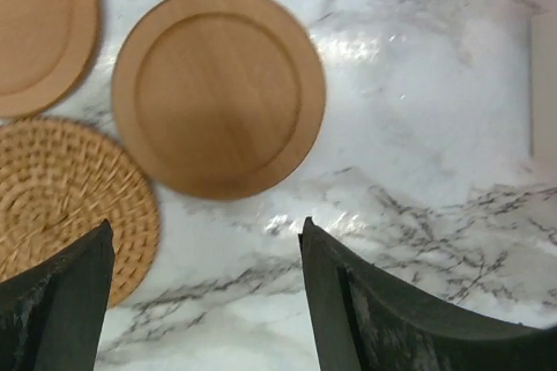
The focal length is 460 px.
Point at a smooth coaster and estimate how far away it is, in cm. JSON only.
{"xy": [217, 89], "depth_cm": 19.1}
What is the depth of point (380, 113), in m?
0.200
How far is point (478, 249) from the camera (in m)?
0.219
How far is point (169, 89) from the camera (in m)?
0.190
